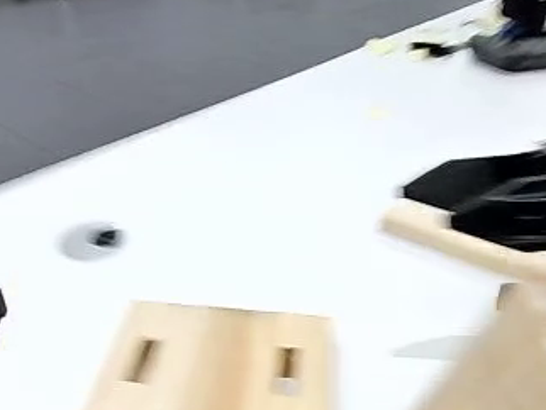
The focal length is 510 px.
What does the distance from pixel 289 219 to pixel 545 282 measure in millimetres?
406

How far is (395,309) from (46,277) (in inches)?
11.41

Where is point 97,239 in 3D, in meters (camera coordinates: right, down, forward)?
(-0.163, 0.033, 0.482)

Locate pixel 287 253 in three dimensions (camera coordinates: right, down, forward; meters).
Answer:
(0.013, 0.043, 0.457)

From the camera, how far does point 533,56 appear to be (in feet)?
2.90

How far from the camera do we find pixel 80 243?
1.564ft

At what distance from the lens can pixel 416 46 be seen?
1035 mm

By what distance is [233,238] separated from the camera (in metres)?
0.48

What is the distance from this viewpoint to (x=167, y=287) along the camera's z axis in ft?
1.38

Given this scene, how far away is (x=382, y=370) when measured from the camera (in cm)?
32.4

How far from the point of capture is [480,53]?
3.085ft

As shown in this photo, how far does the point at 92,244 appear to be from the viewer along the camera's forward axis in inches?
18.65

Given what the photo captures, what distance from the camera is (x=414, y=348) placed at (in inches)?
13.50

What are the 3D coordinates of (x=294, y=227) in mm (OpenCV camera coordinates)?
(20, 22, 494)
